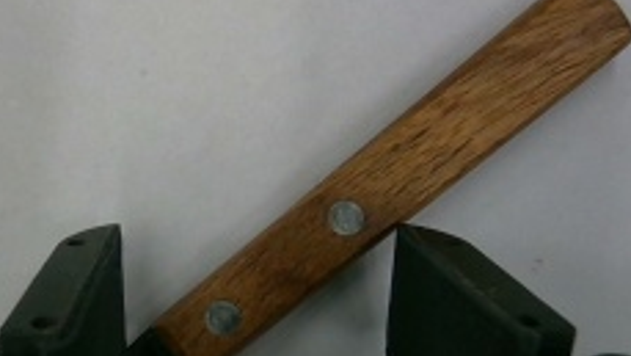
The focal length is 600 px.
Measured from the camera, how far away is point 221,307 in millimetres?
98

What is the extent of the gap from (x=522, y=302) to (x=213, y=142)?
61 mm

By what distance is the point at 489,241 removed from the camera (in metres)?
0.119

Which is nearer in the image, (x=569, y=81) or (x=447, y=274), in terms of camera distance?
(x=447, y=274)

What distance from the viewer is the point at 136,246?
10.7 centimetres

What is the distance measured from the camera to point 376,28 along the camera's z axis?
0.118 m

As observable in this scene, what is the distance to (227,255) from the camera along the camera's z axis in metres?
0.110

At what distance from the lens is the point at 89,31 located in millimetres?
110

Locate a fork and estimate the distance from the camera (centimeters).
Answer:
(373,194), 10.4 centimeters

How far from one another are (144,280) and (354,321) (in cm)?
4.0

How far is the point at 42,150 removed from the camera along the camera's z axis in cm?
10.6

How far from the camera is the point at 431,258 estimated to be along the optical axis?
8.5 cm

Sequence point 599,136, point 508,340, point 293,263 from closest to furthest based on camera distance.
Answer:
1. point 508,340
2. point 293,263
3. point 599,136

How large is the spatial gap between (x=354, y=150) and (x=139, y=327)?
0.052 m

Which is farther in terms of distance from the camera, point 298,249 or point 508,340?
point 298,249

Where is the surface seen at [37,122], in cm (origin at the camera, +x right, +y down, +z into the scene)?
(-5.2, -1.1, 10.7)

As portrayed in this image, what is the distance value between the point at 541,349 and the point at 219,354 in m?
0.051

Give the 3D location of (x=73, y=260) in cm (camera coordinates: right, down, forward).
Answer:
(-3.3, 1.1, 7.8)
